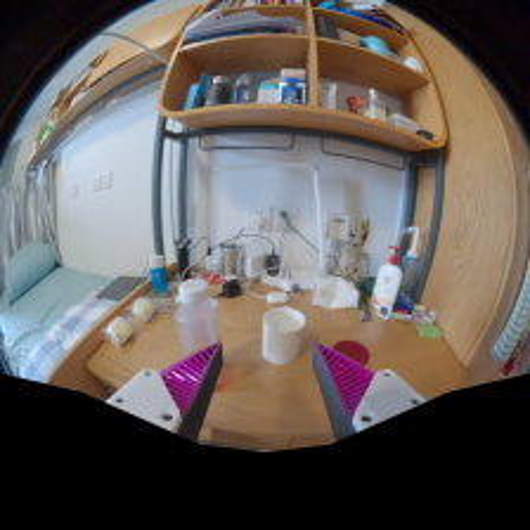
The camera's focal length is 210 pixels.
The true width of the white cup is 7 cm.
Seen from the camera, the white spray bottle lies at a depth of 51 cm.
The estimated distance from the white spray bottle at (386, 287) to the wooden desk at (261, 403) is 44 cm.
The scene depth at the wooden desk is 28 cm.
